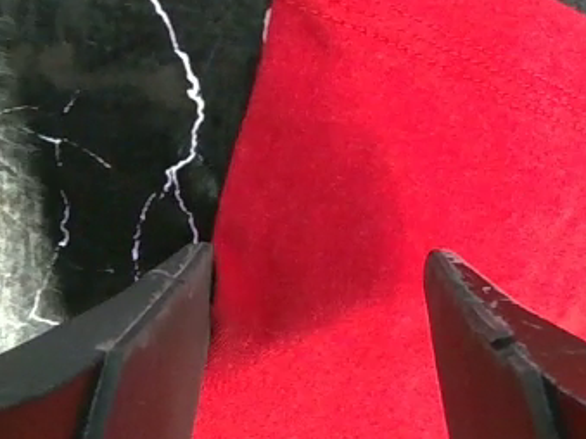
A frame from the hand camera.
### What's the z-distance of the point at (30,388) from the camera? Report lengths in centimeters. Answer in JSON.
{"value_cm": 7.3}

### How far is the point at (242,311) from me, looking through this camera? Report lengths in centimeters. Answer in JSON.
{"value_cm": 15.9}

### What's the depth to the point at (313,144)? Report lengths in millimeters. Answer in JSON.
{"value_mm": 153}

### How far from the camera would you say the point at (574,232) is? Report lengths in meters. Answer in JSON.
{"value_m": 0.175}

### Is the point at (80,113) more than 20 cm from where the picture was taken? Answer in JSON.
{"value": false}

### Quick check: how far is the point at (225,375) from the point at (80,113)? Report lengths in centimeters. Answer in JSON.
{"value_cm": 6.8}

